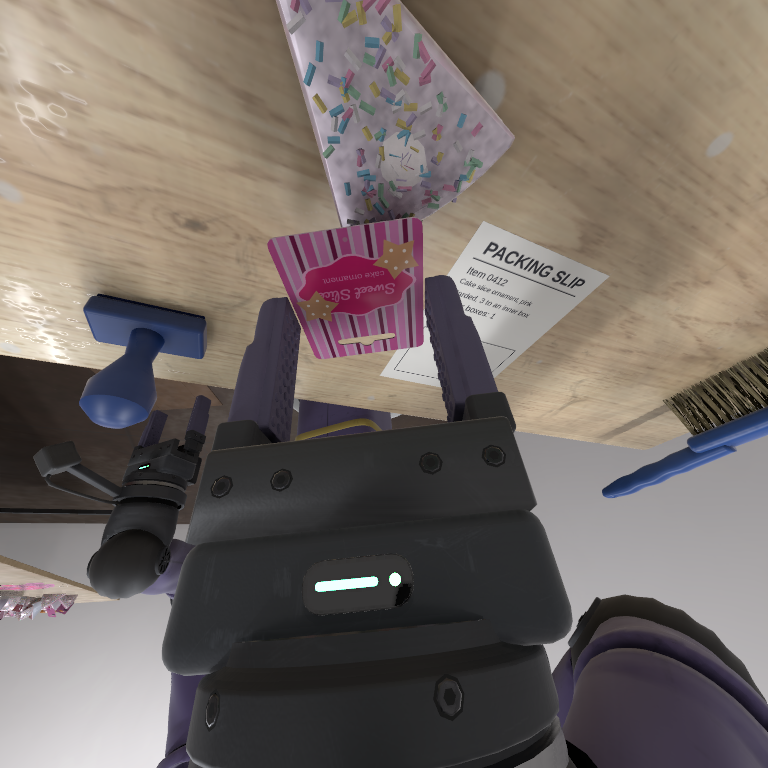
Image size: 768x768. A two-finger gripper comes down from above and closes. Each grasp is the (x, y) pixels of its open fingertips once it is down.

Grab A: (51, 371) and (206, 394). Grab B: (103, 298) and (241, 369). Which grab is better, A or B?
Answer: A

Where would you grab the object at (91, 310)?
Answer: [[63, 368], [194, 381]]

